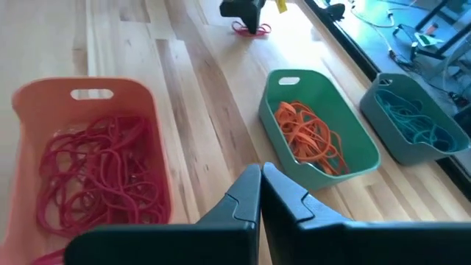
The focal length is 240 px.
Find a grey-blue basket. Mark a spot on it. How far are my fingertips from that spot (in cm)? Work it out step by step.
Where the fingertips would meet: at (263, 173), depth ~ 10.9 cm
Grey-blue basket: at (383, 92), depth ~ 40.2 cm
Forward = object depth - fingertip depth = 40.2 - 10.9 = 29.3 cm
Right of the fingertips ~ 23.2 cm
Down from the fingertips ~ -8.7 cm
Total distance = sqrt(forward**2 + right**2 + down**2) = sqrt(29.3**2 + 23.2**2 + (-8.7)**2) = 38.4 cm
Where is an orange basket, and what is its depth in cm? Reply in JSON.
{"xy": [44, 133], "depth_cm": 21.3}
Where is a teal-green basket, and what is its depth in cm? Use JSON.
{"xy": [360, 157], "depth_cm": 29.0}
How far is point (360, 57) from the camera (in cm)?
50.2
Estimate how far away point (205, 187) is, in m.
0.25
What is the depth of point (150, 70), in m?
0.32
